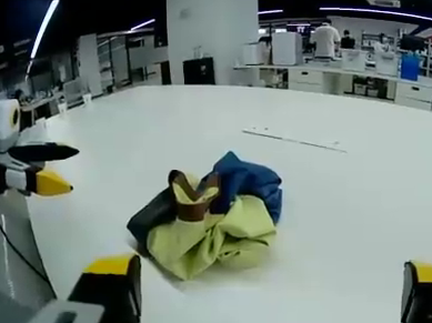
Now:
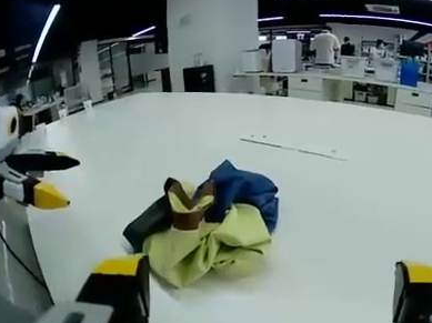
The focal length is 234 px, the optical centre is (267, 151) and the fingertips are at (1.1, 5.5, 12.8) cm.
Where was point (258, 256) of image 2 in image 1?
[263, 248]
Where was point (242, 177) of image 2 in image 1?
[246, 169]
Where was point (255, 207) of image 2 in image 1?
[260, 198]
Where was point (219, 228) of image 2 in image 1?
[224, 219]
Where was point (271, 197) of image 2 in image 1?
[275, 188]
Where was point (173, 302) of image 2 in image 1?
[178, 293]
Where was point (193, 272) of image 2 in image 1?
[198, 264]
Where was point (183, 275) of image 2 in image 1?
[188, 267]
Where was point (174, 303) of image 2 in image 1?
[179, 295]
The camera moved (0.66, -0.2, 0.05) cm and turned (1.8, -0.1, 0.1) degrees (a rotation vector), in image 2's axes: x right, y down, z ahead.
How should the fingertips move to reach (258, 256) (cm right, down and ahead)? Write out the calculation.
Match in image 1: (263, 248)
Lens distortion: small
Corrected for the turn = (263, 248) rotated by (-1.8, 0.1, -0.1) degrees = (264, 257)
Shift in x = 264 - 258 = 6 px, too small to triangulate
Depth ≈ 24.0 cm
Right of the camera ≈ -1.0 cm
Down from the camera ≈ 11.7 cm
From the fingertips = (right, down, depth) - fingertips = (-1.0, 11.7, 24.0) - (1.1, 5.5, 12.8) = (-2.1, 6.2, 11.2) cm
Would the fingertips close on that exact spot? no
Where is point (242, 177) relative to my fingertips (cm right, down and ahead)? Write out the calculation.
Match in image 1: (246, 169)
Lens distortion: small
Corrected for the turn = (246, 169) rotated by (-1.8, 0.1, -0.1) degrees = (246, 176)
Shift in x = 246 - 242 = 4 px, too small to triangulate
Depth ≈ 33.1 cm
Right of the camera = (x - centre x) × depth / focal length = (242 - 267) × 33.1 / 234 = -3.5 cm
Down from the camera = (y - centre y) × depth / focal length = (177 - 151) × 33.1 / 234 = 3.7 cm
From the fingertips = (right, down, depth) - fingertips = (-3.5, 3.7, 33.1) - (1.1, 5.5, 12.8) = (-4.6, -1.8, 20.3) cm
Would the fingertips close on that exact spot? no
